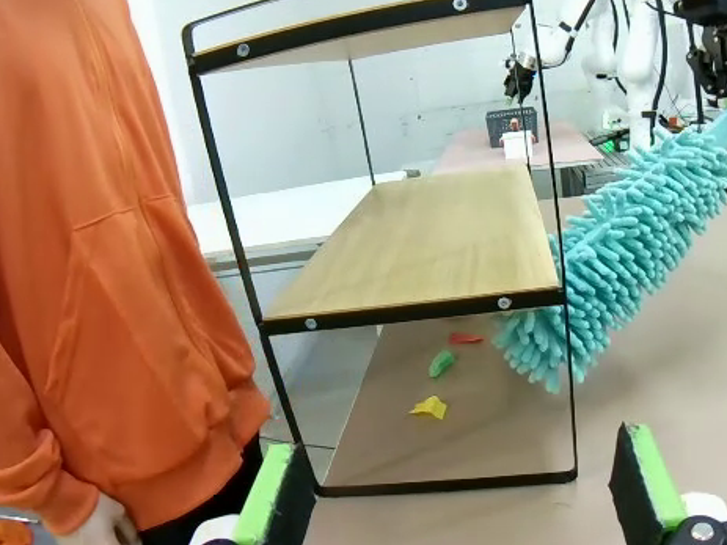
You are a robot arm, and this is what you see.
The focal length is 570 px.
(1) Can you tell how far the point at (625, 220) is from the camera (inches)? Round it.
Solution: 17 inches, roughly.
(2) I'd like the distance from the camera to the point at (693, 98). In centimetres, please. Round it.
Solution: The depth is 252 centimetres.
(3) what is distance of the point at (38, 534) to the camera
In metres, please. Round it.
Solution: 1.65 metres.
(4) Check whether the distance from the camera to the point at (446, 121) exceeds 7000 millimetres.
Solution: no
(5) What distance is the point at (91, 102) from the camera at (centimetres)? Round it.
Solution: 51 centimetres or so.
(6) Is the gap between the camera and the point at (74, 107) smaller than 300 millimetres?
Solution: no
